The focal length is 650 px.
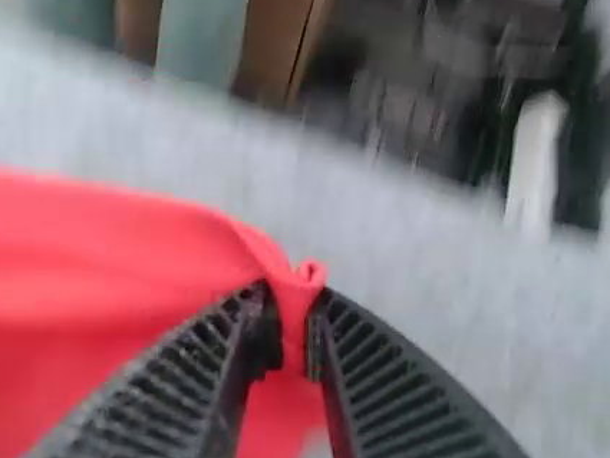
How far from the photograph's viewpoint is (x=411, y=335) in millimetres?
315

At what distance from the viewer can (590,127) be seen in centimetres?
117.6

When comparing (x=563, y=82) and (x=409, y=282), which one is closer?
(x=409, y=282)

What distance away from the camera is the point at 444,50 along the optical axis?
1.374 meters

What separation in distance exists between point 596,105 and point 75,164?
1.118m

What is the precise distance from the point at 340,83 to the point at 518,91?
36.1 centimetres

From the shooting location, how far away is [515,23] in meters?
1.403

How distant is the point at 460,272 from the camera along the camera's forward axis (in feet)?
1.100

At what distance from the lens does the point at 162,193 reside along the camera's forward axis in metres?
0.325

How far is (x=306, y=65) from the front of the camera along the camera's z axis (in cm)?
123.0

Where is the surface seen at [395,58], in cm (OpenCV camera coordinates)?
(18.9, -35.8, 134.2)

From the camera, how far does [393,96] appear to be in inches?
51.53

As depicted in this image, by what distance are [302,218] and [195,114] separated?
3.23 inches

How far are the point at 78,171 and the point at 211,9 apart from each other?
66.5 cm

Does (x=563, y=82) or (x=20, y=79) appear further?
(x=563, y=82)

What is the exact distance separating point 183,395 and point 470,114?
129.9 cm

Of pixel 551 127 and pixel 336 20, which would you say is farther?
pixel 336 20

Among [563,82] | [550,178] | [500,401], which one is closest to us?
[500,401]

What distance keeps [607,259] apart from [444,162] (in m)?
0.930

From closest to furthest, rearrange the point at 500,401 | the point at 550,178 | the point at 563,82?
the point at 500,401 → the point at 550,178 → the point at 563,82

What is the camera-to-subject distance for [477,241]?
345 millimetres

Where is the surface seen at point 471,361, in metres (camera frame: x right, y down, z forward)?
(0.080, 0.063, 0.315)

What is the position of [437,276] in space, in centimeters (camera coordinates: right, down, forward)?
(6.7, 2.4, 33.2)
